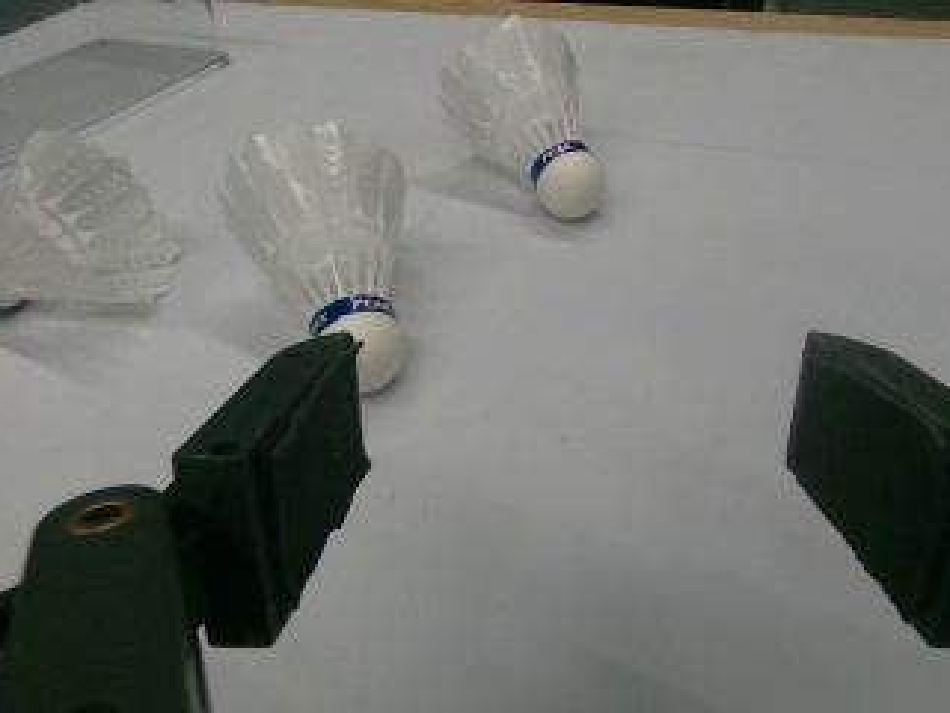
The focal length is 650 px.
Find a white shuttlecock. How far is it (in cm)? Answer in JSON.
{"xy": [313, 185], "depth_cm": 19.5}
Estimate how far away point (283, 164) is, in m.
0.195
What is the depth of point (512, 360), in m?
0.200
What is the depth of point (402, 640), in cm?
14.1
